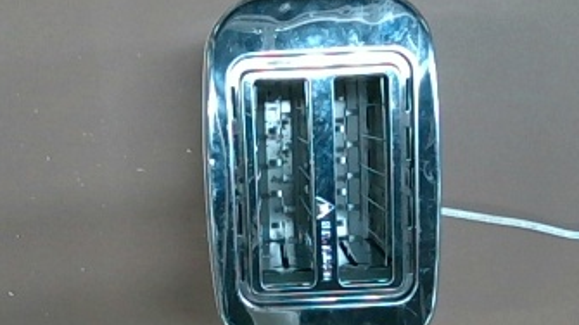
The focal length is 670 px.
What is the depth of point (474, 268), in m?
0.625
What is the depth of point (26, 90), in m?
0.610
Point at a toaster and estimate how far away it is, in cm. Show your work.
Location: (322, 191)
Edges: (207, 184), (440, 177)
Apparent size = √((440 − 207)² + (184 − 177)²) = 233 px
Real size ≈ 15.4 cm
Distance = focal length × real size ÷ apparent size = 670 × 15.4 ÷ 233 = 44.3 cm
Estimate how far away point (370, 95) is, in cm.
50.2
